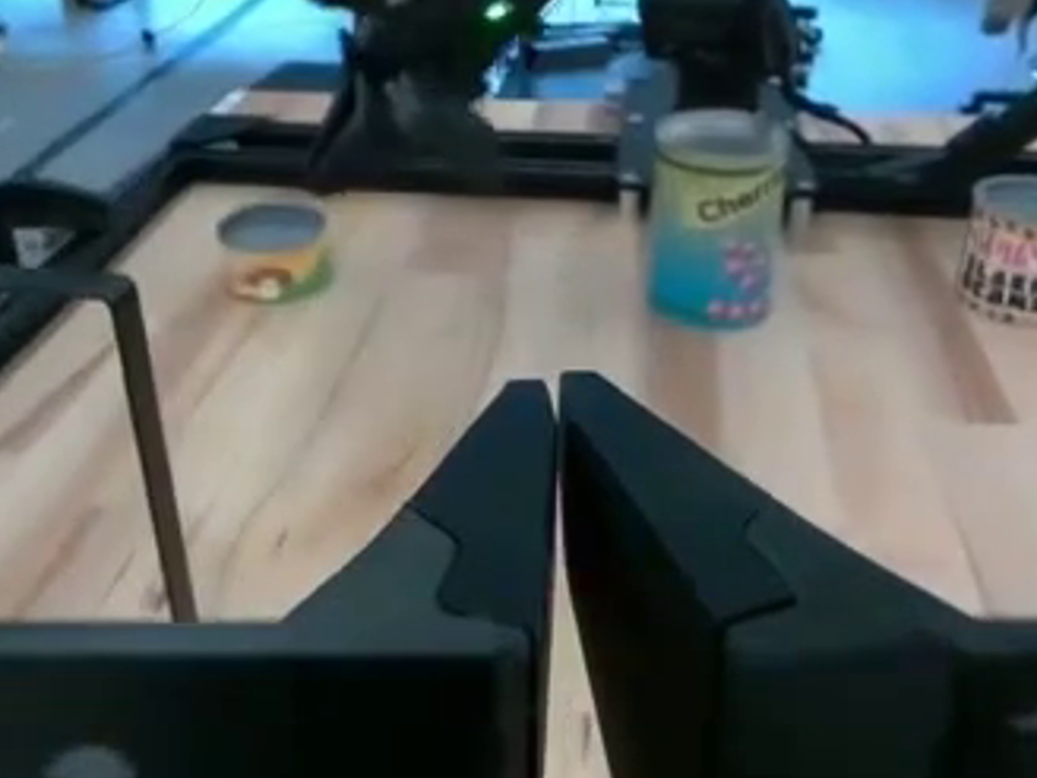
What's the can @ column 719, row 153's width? I'd estimate 6.3 cm.
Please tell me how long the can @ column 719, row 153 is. About 11.1 cm, I think.
